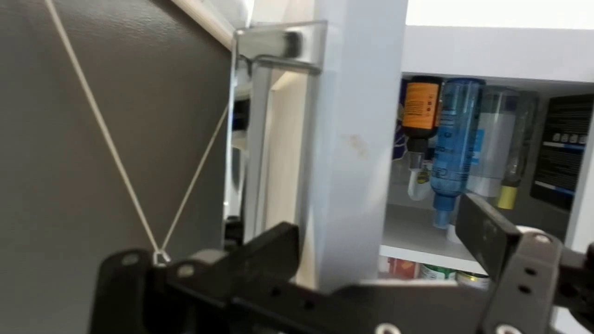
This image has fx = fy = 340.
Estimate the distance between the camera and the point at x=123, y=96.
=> about 11.0 inches
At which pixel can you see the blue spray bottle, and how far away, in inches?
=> x=457, y=138, 17.5 inches
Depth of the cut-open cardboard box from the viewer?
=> not in view
